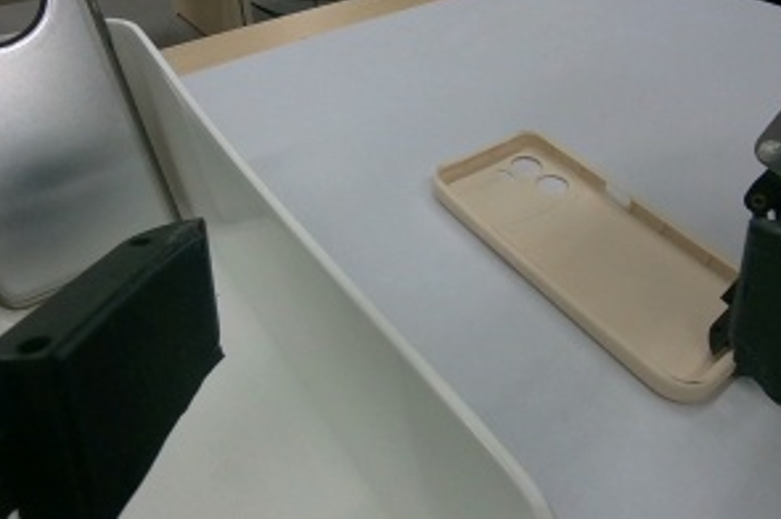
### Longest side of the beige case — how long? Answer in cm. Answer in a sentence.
My estimate is 17.4 cm.

